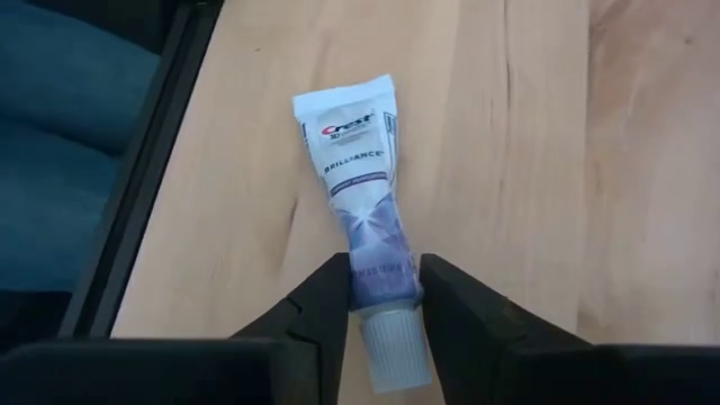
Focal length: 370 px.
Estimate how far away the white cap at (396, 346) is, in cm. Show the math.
Real span ≈ 1.5 cm
Edges: (367, 352), (424, 341)
Span in pixels = √((424 − 367)² + (352 − 341)²) = 58 px
Distance from the camera = focal length × real span / span in pixels = 370 × 1.5 / 58 = 9.6 cm
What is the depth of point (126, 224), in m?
0.14
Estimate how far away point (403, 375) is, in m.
0.09
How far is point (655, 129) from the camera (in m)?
0.12
